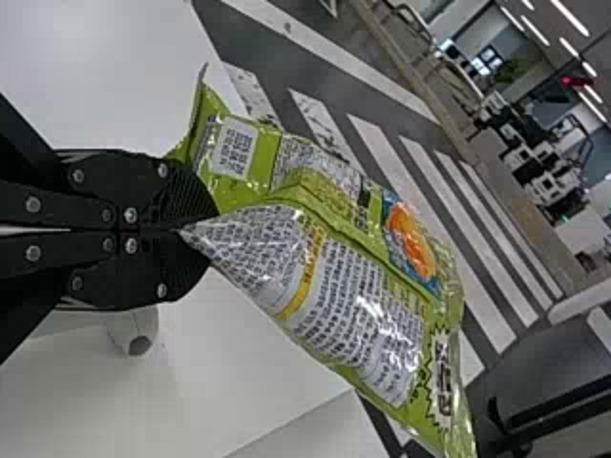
camera to the surface at (400, 96) distance pls
5.50 meters
How far back from the lens is the surface at (476, 44)?
12.62 meters
Estimate how far the surface at (550, 289) lies from the surface at (168, 62) in the physical scene.
5.39 meters
Which is nearer in depth, the surface at (537, 229) or the surface at (520, 296)?
the surface at (520, 296)
Compare the depth of the surface at (168, 62) and the surface at (550, 289). Which is farther?
the surface at (550, 289)
Find the distance between the surface at (537, 229) and the surface at (520, 296).
3.26 meters
